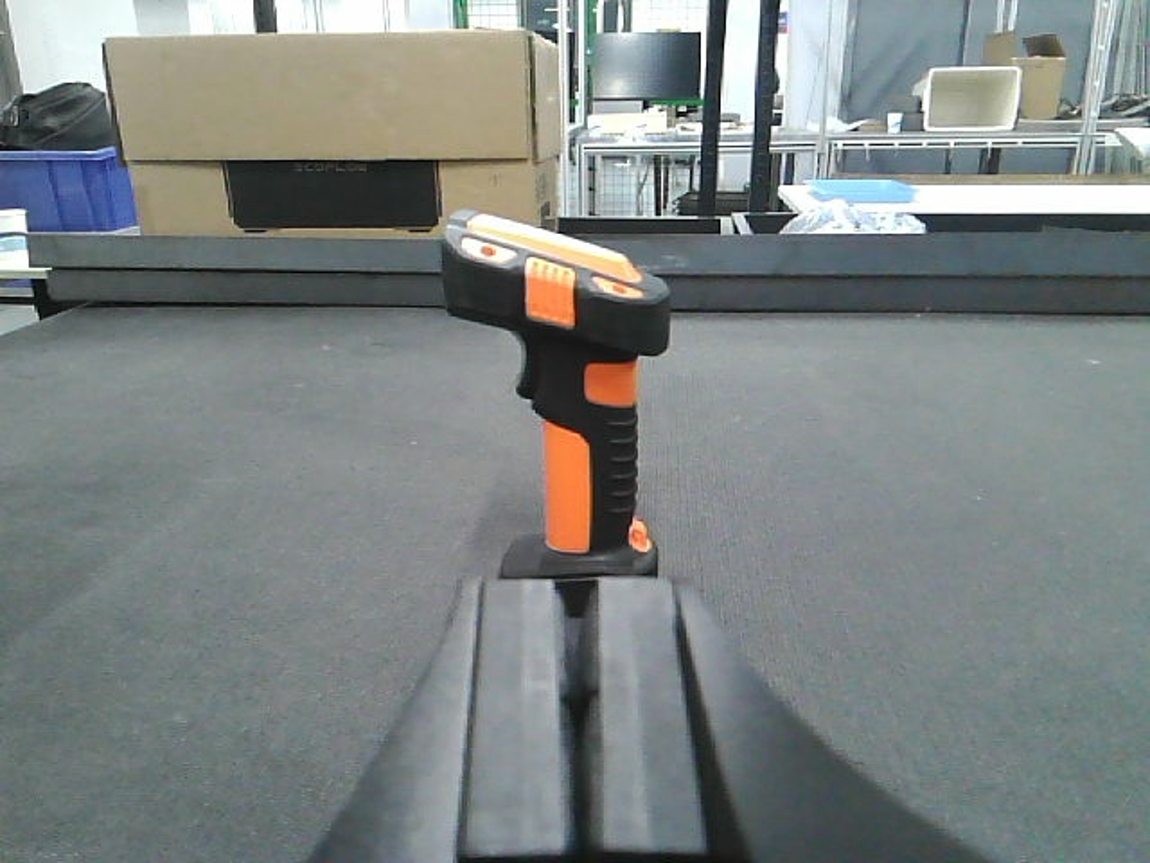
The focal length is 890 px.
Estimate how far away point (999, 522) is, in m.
0.503
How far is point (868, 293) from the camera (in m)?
0.957
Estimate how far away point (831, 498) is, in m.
0.536
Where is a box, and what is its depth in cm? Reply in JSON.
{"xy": [284, 133], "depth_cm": 100.0}
